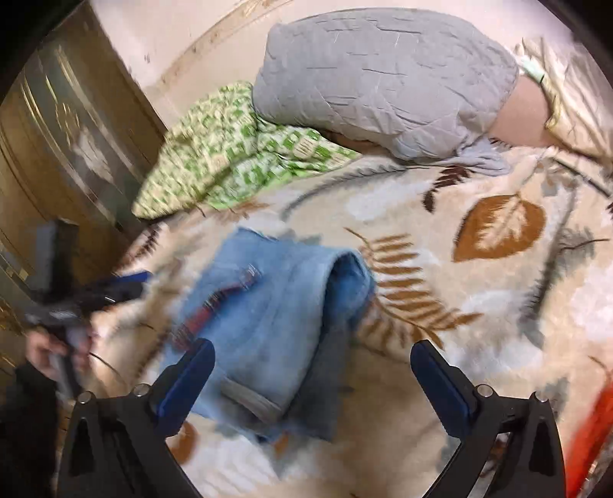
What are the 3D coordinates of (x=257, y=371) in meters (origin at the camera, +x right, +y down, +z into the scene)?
(-0.038, 0.073, 0.156)

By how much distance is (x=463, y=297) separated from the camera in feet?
0.65

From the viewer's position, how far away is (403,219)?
0.943 feet

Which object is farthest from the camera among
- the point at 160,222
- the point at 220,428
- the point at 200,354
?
the point at 160,222

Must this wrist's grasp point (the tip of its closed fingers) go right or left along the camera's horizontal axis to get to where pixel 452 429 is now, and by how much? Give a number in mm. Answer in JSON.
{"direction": "right", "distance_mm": 50}

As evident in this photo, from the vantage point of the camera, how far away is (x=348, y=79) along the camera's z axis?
315mm

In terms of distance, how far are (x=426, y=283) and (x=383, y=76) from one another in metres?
0.35

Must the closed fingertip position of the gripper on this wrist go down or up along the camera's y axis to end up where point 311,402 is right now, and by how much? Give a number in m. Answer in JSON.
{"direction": "down", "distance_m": 0.067}

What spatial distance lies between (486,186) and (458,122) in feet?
0.36

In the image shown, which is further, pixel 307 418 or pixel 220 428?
pixel 220 428

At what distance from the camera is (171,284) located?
1.283ft

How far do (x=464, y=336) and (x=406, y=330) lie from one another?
58mm

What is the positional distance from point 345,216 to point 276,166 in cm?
23.1

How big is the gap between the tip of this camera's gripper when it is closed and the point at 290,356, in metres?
0.04

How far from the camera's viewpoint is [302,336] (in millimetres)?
165

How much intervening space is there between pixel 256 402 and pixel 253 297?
10.3 cm

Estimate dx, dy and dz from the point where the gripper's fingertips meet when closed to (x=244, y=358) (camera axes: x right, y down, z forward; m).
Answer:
(-0.053, 0.032, 0.040)

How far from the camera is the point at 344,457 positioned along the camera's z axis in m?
0.15

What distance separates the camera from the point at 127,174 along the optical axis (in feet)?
2.69

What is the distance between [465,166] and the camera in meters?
0.30

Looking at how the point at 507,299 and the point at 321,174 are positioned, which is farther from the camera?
the point at 321,174

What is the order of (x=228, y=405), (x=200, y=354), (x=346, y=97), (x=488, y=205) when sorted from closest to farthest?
(x=200, y=354), (x=228, y=405), (x=488, y=205), (x=346, y=97)

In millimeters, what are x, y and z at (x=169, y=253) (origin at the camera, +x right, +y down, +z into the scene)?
(-328, -38, 477)

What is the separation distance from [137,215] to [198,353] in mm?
761

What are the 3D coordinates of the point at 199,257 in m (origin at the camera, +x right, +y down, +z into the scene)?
(-0.211, -0.024, 0.412)

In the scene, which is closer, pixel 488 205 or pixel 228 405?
pixel 228 405

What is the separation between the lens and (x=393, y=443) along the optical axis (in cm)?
14.1
